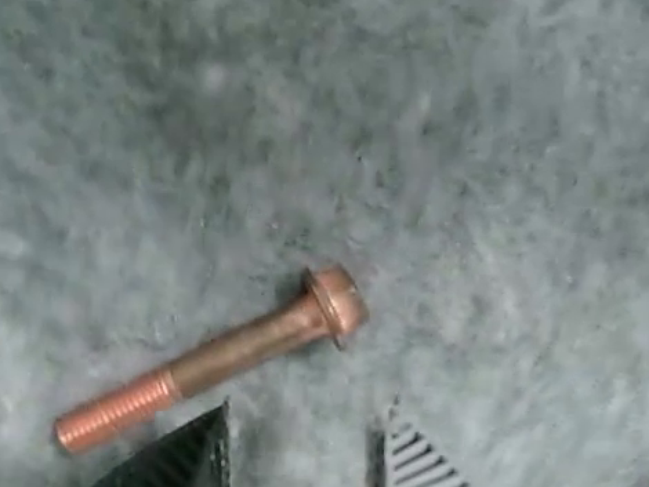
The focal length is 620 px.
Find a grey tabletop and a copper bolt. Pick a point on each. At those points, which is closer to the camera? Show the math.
Grey tabletop: pixel (32, 135), depth ~ 12.4 cm
Copper bolt: pixel (216, 359), depth ~ 15.1 cm
Depths: 12.4 < 15.1
Closer: grey tabletop
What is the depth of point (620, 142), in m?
0.155
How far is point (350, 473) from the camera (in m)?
0.179
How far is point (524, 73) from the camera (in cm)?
14.2
